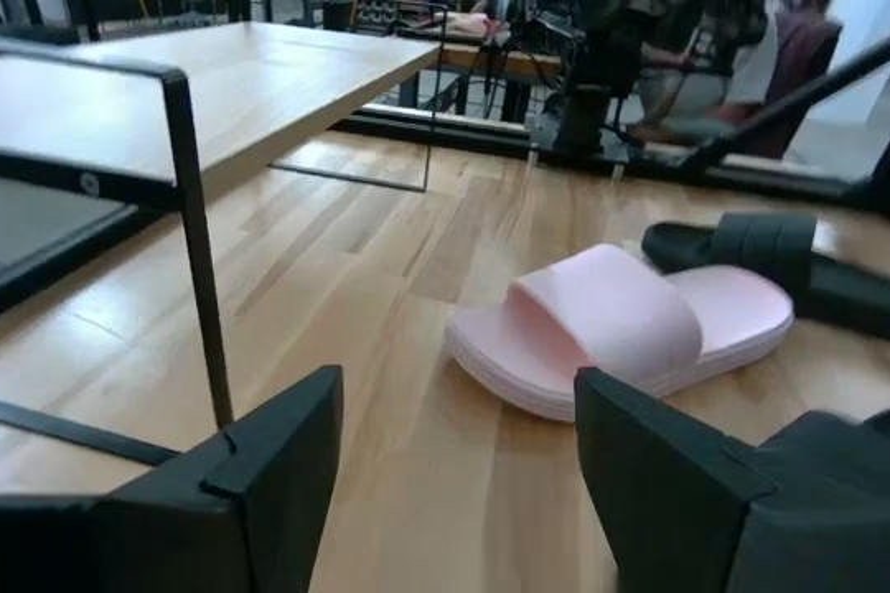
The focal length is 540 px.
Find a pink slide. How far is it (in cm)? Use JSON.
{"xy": [666, 330], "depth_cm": 29.7}
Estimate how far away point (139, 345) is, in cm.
32.9
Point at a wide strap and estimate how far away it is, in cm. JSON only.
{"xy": [615, 305], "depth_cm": 30.4}
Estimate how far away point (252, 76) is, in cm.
31.6
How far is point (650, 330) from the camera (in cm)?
29.6
